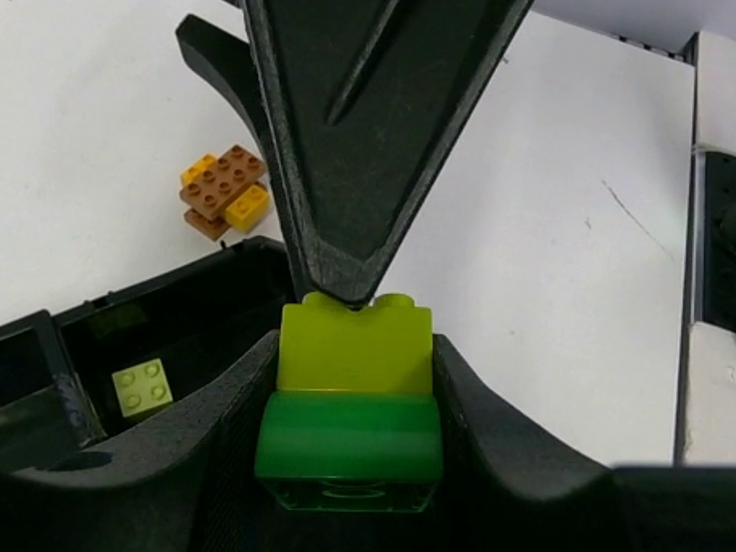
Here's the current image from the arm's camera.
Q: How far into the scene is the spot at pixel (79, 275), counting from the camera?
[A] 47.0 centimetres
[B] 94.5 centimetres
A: [A] 47.0 centimetres
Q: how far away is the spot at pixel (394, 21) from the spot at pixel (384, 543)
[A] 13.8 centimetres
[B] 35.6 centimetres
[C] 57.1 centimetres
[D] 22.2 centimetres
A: [B] 35.6 centimetres
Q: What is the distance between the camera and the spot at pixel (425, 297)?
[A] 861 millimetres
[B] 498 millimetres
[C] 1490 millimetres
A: [B] 498 millimetres
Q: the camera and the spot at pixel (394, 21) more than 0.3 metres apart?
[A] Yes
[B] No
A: [B] No
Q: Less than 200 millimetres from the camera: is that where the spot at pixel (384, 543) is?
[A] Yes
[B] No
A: [B] No
